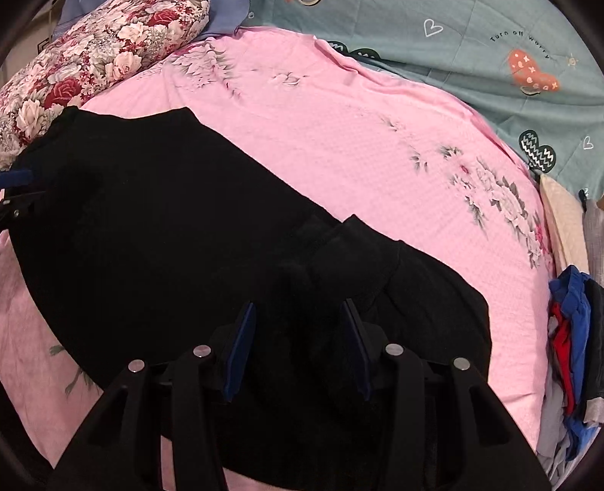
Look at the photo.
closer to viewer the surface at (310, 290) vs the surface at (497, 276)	surface at (310, 290)
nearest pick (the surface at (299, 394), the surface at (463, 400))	surface at (463, 400)
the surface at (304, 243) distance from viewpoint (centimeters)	15.9
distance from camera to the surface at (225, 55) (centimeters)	35.0
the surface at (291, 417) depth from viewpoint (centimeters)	9.9
